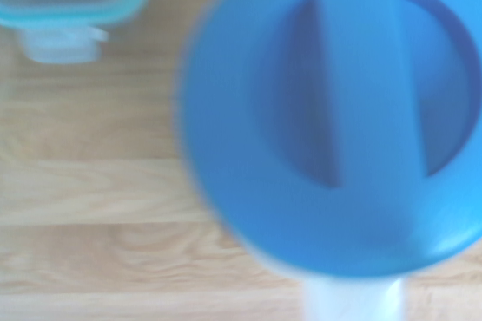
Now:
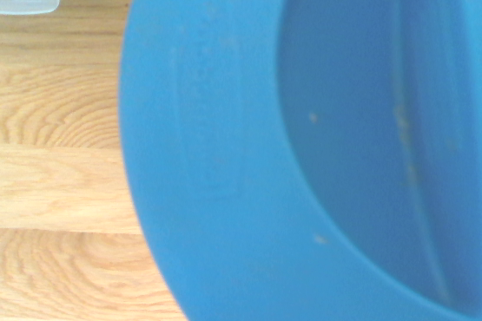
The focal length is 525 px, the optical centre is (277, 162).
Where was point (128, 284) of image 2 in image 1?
[152, 262]
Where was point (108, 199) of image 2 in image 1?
[133, 197]
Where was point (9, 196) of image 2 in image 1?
[56, 200]
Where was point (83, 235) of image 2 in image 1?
[116, 226]
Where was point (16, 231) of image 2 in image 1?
[62, 226]
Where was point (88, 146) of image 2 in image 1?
[115, 158]
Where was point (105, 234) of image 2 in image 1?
[132, 225]
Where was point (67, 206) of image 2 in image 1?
[101, 205]
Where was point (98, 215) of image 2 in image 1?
[126, 210]
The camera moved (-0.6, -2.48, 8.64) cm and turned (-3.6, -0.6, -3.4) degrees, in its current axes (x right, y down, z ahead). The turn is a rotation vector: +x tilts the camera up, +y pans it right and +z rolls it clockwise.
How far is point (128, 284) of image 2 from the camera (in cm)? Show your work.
In image 1: (152, 262)
Lens distortion: small
With the camera's turn undone = (152, 262) rotated by (3.6, 0.6, 3.4) degrees = (154, 221)
Parallax in y = 221 - 284 = -63 px
Pixels from centre = 221 - 162 = 59 px
Depth = (focal length × move down - pixels from centre × move ahead) / parallax = (525 × (-2.48) - 59 × 8.64) / (-63) = (-1302 - 509.76) / (-63) = -1811.76 / (-63) = 28.8 cm
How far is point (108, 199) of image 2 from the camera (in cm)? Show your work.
In image 1: (133, 197)
Lens distortion: small
With the camera's turn undone = (133, 197) rotated by (3.6, 0.6, 3.4) degrees = (138, 156)
Parallax in y = 156 - 199 = -43 px
Pixels from centre = 156 - 162 = -6 px
Depth = (focal length × move down - pixels from centre × move ahead) / parallax = (525 × (-2.48) - (-6) × 8.64) / (-43) = (-1302 - (-51.84)) / (-43) = -1250.16 / (-43) = 29.1 cm
